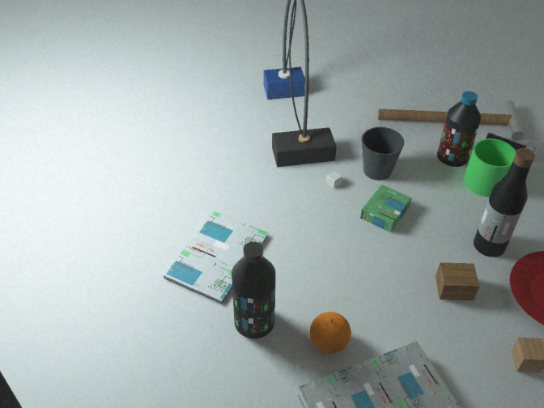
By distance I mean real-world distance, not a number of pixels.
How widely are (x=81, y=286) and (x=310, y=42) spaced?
2.973 ft

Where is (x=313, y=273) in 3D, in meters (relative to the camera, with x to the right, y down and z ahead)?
(0.076, 0.126, 1.161)

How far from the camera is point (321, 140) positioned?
4.414 feet

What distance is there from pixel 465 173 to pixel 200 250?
57.0 centimetres

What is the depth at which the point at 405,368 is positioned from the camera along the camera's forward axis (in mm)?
997

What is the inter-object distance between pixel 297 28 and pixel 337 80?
252mm

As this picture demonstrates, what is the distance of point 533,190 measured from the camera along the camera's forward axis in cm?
131.2

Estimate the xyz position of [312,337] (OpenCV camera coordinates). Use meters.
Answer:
(0.064, 0.215, 1.027)

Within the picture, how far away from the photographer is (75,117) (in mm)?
1460

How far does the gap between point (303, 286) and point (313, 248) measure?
0.089m

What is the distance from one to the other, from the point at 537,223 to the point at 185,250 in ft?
2.241

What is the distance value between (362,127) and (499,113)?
33.0 cm

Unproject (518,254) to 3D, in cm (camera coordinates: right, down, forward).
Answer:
(46.1, 9.5, 119.5)

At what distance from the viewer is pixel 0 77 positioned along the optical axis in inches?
61.57

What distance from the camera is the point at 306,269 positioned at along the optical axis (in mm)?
1167

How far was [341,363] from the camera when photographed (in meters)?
1.036

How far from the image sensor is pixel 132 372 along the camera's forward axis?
3.348 ft

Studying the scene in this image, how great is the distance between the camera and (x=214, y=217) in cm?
123.9
